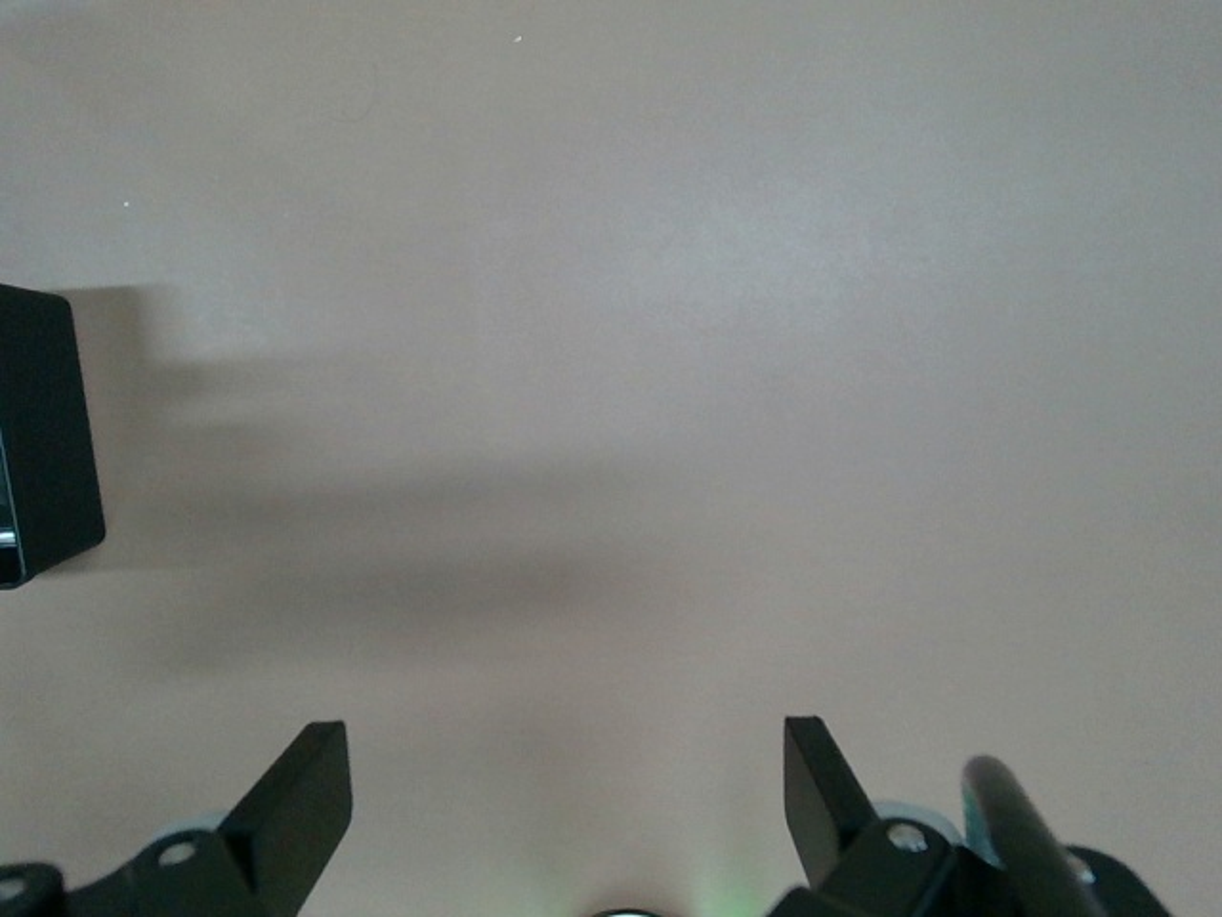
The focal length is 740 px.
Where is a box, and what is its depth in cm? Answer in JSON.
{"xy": [41, 438], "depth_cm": 59.1}
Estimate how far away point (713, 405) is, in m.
0.64
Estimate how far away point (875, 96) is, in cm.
59.0
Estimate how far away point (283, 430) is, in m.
0.66
